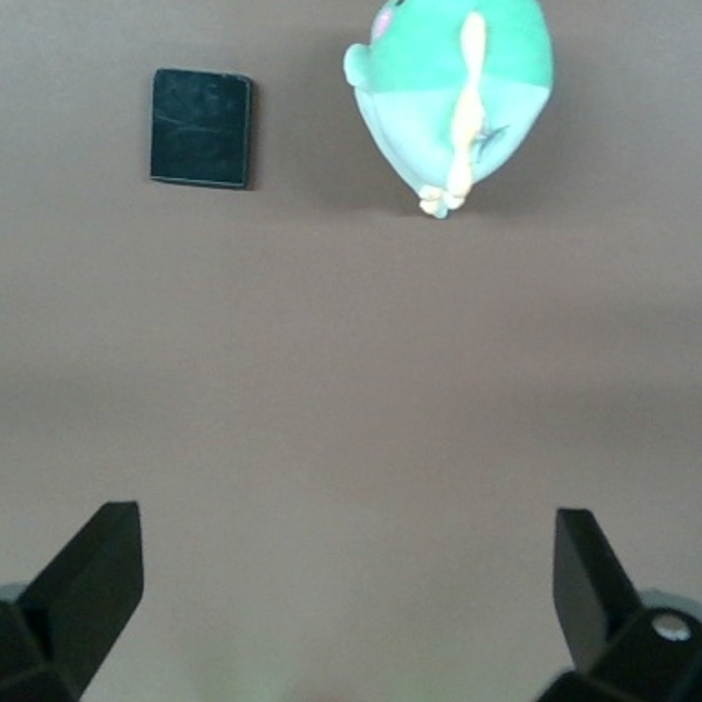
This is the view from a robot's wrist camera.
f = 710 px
Question: distance from fingertips to the green plush toy seen at (451, 79) in cm? Just the number.
Answer: 25.4

